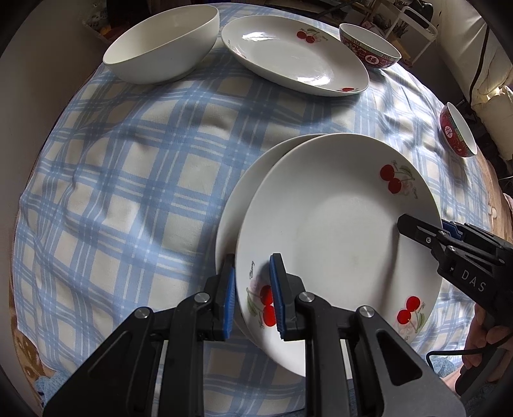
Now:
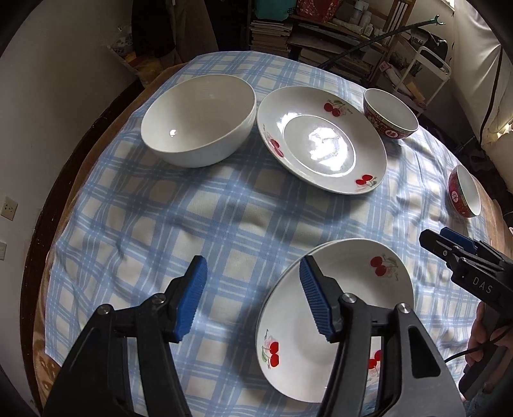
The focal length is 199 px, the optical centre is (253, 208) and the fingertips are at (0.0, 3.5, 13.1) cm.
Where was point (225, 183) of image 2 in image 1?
[185, 91]
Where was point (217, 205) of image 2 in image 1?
[173, 109]
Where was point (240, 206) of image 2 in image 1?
[199, 107]
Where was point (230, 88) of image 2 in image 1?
[195, 14]
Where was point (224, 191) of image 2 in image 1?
[183, 97]
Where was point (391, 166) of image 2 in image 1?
[375, 87]
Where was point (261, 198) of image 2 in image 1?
[224, 98]
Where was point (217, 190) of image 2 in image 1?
[175, 97]
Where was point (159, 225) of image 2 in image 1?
[112, 142]
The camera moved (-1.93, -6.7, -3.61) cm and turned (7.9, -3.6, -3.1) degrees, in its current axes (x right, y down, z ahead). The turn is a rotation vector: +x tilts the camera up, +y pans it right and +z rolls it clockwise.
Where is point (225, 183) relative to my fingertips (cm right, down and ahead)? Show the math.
Match in image 1: (185, 91)
Lens distortion: too large to triangulate
Depth by eye ≈ 21.5 cm
Right of the camera = (x − centre x) × depth / focal length = (225 − 253) × 21.5 / 199 = -3.0 cm
Down from the camera = (y − centre y) × depth / focal length = (183 − 208) × 21.5 / 199 = -2.7 cm
From the fingertips = (right, down, depth) − fingertips = (-3.0, -2.7, 21.5) − (0.0, 3.5, 13.1) = (-3.0, -6.2, 8.4) cm
Between the fingers? no
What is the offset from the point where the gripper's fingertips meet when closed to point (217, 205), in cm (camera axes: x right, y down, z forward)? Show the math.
Match in image 1: (173, 109)
Lens distortion: too large to triangulate
Depth by eye ≈ 20.3 cm
Right of the camera ≈ -3.8 cm
Down from the camera ≈ -0.4 cm
From the fingertips = (right, down, depth) − fingertips = (-3.8, -0.4, 20.3) − (0.0, 3.5, 13.1) = (-3.8, -3.9, 7.2) cm
Between the fingers? no
